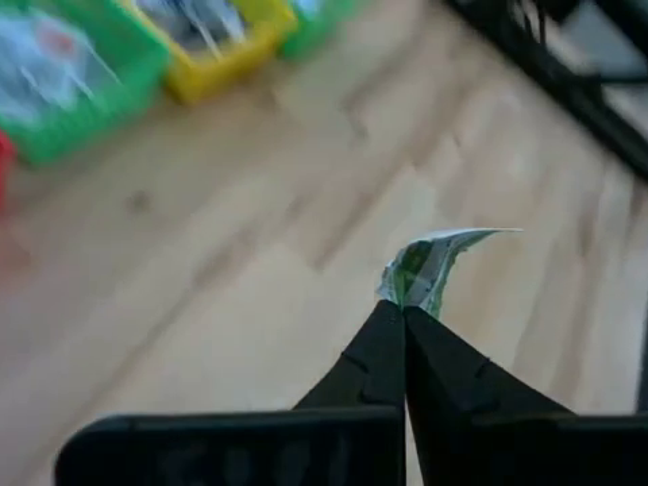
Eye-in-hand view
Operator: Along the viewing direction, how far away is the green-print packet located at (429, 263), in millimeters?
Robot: Approximately 117 mm.
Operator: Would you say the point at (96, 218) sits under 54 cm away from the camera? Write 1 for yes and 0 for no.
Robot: 1
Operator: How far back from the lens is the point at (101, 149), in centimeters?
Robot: About 32 cm.
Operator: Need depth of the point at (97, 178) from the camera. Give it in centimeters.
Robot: Its depth is about 31 cm.
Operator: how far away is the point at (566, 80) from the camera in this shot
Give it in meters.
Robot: Maybe 0.56 m.
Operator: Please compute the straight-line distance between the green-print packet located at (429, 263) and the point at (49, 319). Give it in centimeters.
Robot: Close to 24 cm.
